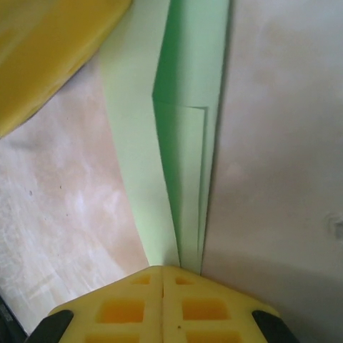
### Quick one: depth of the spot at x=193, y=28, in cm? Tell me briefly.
6.8 cm.

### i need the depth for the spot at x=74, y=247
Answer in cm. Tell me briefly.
The spot at x=74, y=247 sits about 14.6 cm away.

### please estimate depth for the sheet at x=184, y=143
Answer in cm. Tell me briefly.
The depth is 7.7 cm.

